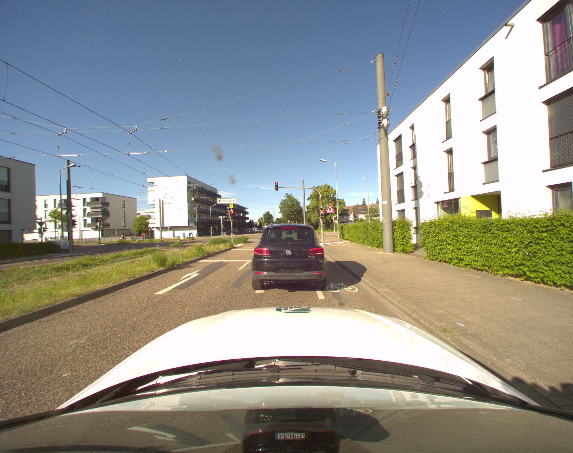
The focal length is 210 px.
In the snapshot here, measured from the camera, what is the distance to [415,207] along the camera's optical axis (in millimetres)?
15179

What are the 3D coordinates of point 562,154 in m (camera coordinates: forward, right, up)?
(6.96, 8.81, 2.28)

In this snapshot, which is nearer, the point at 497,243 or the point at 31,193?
the point at 497,243

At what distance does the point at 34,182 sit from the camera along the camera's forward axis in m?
22.1

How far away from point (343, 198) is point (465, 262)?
45.6 m

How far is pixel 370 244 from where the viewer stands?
1411 centimetres

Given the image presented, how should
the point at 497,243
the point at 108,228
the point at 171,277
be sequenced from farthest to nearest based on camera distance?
the point at 108,228
the point at 171,277
the point at 497,243

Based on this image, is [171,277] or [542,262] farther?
[171,277]

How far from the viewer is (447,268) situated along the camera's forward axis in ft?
21.4

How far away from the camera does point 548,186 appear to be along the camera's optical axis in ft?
24.2

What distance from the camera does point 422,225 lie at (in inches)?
327

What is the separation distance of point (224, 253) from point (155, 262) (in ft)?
13.3

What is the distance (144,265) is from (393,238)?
36.3 ft

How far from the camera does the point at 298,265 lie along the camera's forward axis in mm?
4841

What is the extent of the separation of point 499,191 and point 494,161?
1.29 meters

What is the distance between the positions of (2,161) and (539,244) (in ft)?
116

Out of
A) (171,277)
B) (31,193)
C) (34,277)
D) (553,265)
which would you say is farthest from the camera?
(31,193)

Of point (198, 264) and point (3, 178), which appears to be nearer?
point (198, 264)

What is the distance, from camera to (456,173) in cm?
1115

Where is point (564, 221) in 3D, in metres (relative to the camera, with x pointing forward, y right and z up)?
(4.10, 5.24, 0.07)

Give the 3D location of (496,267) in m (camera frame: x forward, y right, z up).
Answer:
(5.61, 5.39, -1.10)

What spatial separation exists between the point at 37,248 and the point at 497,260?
1226 inches

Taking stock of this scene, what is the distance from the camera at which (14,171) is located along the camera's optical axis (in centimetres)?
2047
